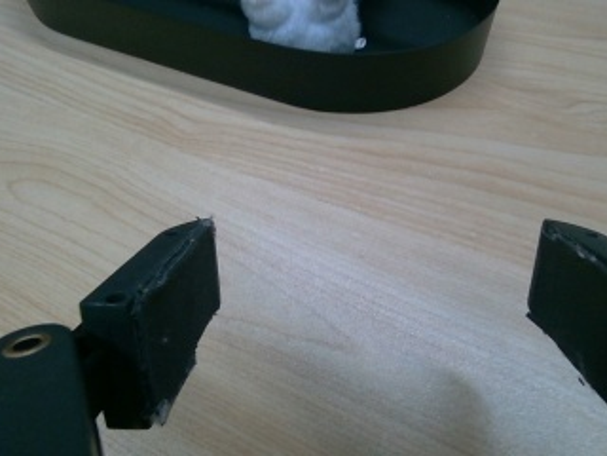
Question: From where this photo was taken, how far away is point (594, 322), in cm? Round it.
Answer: It's 7 centimetres away.

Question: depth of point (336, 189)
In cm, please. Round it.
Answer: Point (336, 189) sits about 16 centimetres away.

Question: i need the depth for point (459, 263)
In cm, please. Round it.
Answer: Around 14 centimetres.

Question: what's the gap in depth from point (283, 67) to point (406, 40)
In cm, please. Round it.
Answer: About 4 centimetres.

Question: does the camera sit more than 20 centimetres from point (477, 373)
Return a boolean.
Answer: false

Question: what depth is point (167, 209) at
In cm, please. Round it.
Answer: It's roughly 16 centimetres from the lens.

